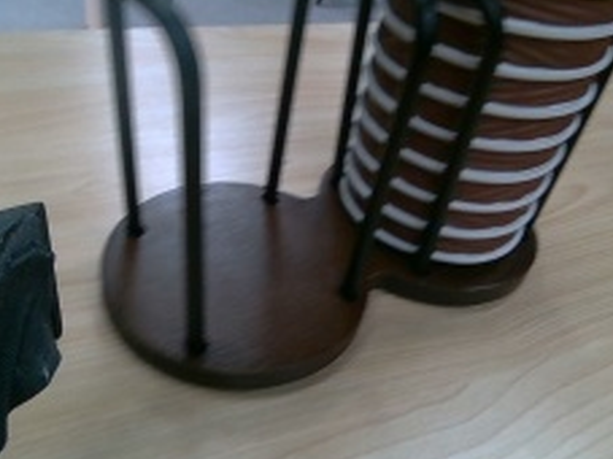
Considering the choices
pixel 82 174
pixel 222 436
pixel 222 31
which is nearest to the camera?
pixel 222 436

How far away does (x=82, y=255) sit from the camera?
0.803ft

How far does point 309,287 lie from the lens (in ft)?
0.77

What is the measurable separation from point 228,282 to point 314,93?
0.665 feet

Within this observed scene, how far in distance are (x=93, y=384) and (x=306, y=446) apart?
0.07m

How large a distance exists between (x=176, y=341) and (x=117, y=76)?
3.71 inches

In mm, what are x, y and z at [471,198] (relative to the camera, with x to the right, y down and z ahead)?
(64, -12, 229)

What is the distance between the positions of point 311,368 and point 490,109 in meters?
0.11

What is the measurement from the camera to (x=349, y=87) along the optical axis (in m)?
0.26

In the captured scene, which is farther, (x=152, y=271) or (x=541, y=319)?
(x=541, y=319)

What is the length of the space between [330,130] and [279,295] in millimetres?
157

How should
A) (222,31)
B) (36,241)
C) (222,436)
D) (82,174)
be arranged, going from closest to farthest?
(36,241) < (222,436) < (82,174) < (222,31)

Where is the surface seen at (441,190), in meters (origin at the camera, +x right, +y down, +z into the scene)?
(0.050, -0.015, 0.222)

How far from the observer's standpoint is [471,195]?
0.749ft

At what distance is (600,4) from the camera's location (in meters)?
0.18

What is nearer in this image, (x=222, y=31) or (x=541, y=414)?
(x=541, y=414)

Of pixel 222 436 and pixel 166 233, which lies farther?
pixel 166 233

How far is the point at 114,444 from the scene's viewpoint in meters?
0.18

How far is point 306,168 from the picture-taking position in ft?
1.05

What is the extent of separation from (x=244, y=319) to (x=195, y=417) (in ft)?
0.13

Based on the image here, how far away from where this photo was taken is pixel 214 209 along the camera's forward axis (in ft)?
0.86

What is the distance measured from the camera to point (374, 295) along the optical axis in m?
0.25

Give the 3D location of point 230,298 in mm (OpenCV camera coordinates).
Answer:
(-29, 26, 223)
